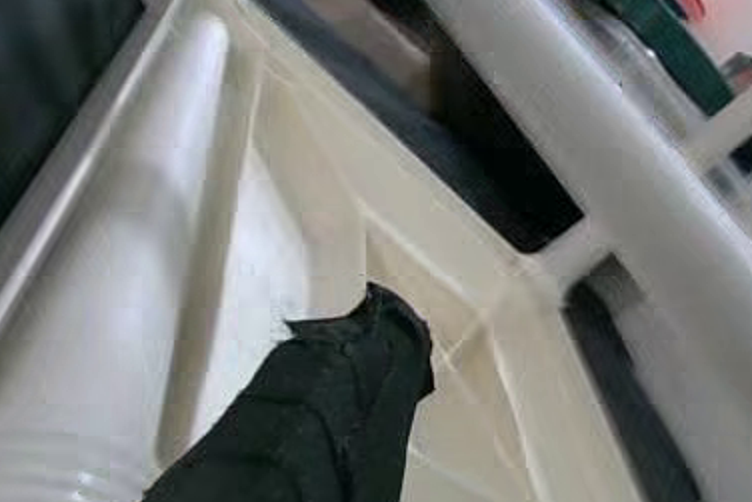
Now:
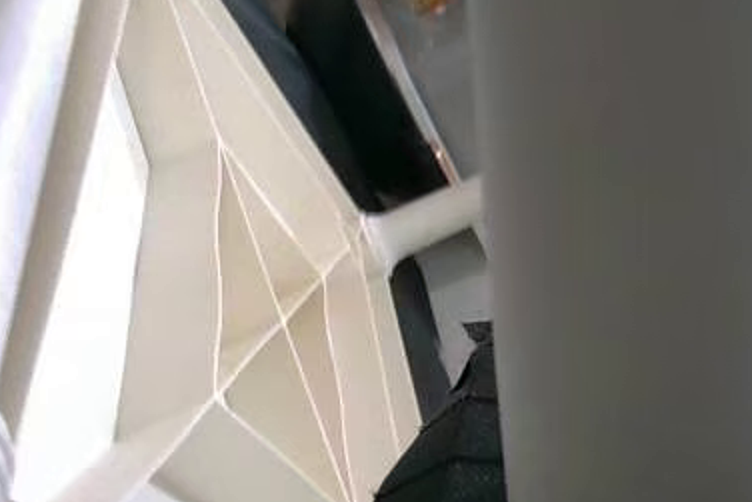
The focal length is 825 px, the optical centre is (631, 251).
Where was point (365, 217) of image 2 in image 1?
[525, 256]
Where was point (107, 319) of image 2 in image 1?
hidden
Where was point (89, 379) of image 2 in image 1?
hidden
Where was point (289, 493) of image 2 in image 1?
out of view
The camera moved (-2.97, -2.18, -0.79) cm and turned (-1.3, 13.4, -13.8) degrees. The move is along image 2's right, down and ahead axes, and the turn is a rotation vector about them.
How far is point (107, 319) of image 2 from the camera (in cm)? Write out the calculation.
In image 1: hidden, so can't triangulate
Depth by eye ≈ 27.9 cm
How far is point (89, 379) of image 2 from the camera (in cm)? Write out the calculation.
In image 1: hidden, so can't triangulate
Depth by eye ≈ 25.3 cm
